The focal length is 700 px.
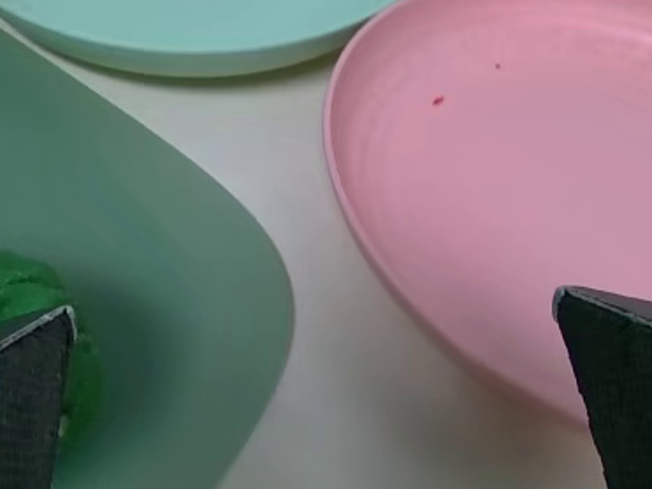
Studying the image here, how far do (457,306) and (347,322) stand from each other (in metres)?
0.031

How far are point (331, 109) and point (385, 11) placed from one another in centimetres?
5.8

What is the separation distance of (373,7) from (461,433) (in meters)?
0.155

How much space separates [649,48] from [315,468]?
0.216 metres

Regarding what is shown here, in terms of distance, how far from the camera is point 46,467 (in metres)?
0.084

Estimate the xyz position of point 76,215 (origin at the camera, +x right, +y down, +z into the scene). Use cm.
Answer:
(-7.6, -0.9, 20.5)

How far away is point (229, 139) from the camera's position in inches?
9.33

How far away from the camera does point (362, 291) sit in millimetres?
207

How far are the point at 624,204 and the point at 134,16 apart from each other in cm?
18.9

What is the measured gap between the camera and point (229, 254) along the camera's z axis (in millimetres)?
205

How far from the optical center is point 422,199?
22.2cm

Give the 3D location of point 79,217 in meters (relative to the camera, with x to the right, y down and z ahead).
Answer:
(-0.075, -0.008, 0.204)

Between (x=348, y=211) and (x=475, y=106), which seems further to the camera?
(x=475, y=106)

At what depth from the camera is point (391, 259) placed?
0.195m

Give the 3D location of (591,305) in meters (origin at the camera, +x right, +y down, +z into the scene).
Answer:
(0.035, 0.008, 0.095)

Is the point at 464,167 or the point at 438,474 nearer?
the point at 438,474

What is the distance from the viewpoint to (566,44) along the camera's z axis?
0.283 meters

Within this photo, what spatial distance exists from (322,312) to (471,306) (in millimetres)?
41

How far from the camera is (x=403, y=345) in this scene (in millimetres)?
197

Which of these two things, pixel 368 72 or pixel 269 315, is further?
pixel 368 72

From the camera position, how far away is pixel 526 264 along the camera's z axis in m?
0.214
